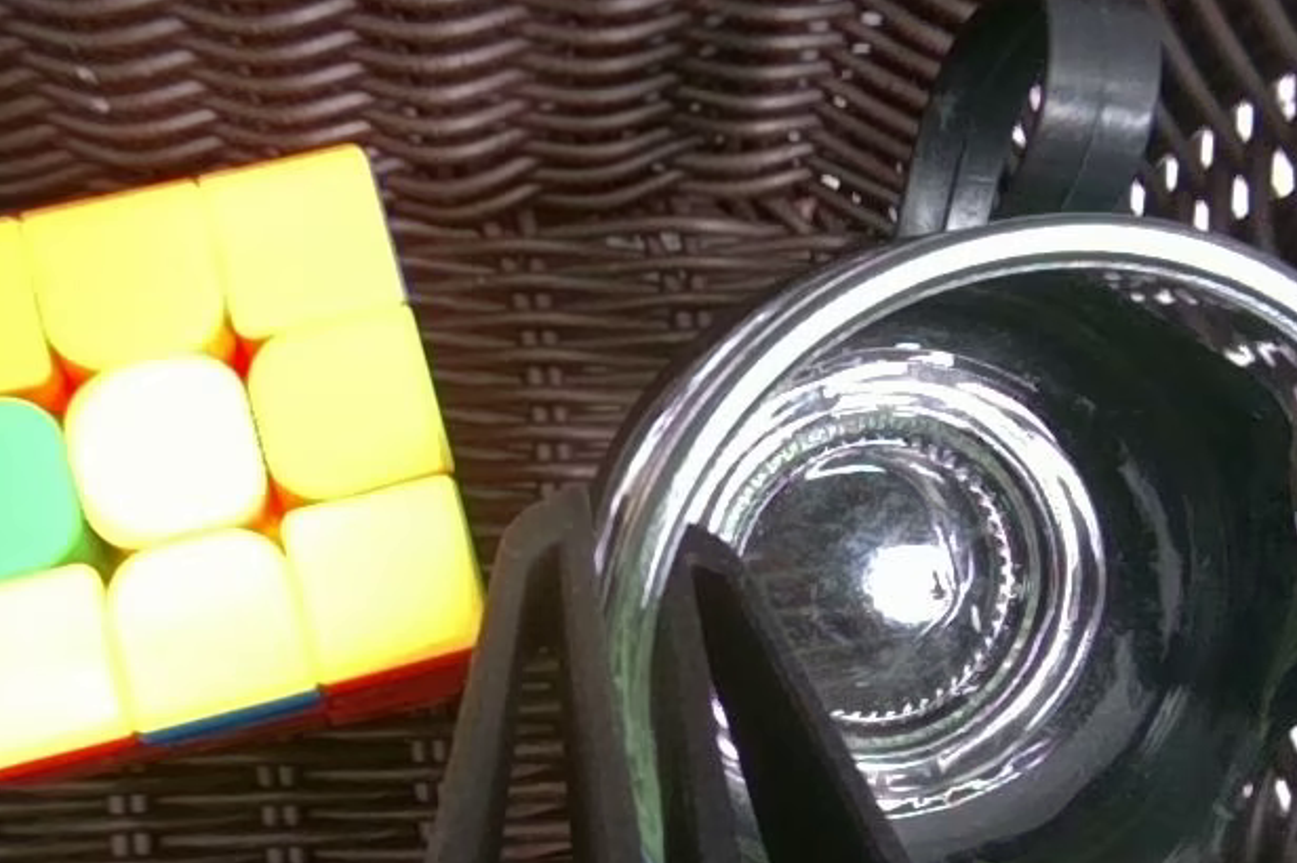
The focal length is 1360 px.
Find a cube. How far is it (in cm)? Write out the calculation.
Location: (156, 451)
Edges: (72, 470), (253, 429)
Apparent span = sqrt((253 - 72)^2 + (470 - 429)^2) = 186 px
True span ≈ 1.8 cm
Depth = focal length * true span / apparent span = 1360 * 1.8 / 186 = 13.2 cm
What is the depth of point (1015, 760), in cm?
13.1
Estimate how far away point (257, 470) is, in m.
0.14
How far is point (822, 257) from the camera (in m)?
0.21
